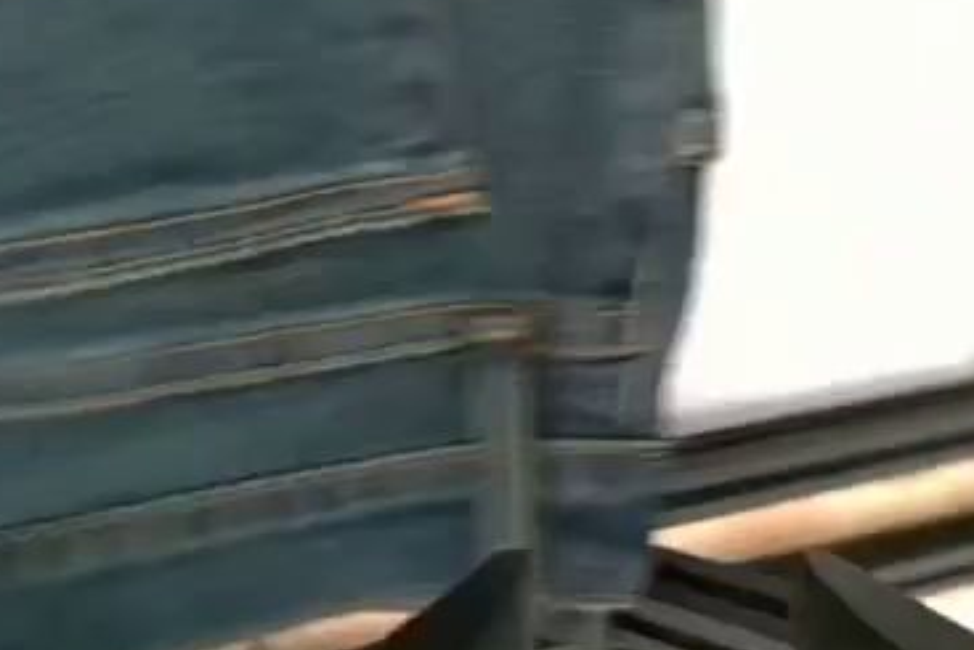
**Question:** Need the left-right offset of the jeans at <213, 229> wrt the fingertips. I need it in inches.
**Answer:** left 3.9 in

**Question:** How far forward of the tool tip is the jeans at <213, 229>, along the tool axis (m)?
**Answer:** about 0.112 m

